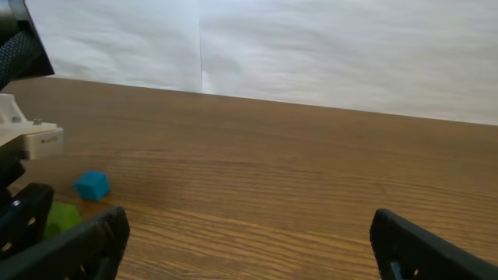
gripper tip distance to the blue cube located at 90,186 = 29.9 cm.
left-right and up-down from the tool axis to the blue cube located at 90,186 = Left 20.3 cm, down 12.7 cm.
